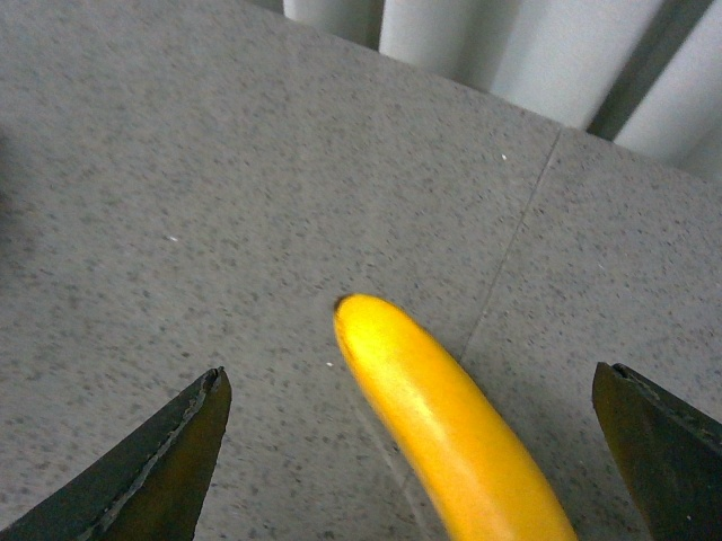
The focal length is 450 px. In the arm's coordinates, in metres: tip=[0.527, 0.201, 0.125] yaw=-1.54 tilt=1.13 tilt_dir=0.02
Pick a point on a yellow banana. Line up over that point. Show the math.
Yellow banana: pixel (490, 493)
Where the gripper would land: (370, 466)
Error right in the image ≈ 0.036 m
Error up in the image ≈ -0.015 m
Image right, in the arm's axes = (cos(yaw), sin(yaw)) = (cos(-1.54), sin(-1.54)) = (0.031, -1.000)
Image up, in the arm's axes = (-sin(yaw), cos(yaw)) = (1.000, 0.031)
Move = error right × image right + error up × image up = 0.036 × (0.031, -1.000) + (-0.015) × (1.000, 0.031) = (-0.014, -0.036) m
Goal = tip + move = (0.527, 0.201) + (-0.014, -0.036) = (0.513, 0.165) m
Distance to move = √((-0.014)² + (-0.036)²) = 0.039 m
Lined up before moving (within 0.02 m)? 0.039 ≥ 0.02, so no
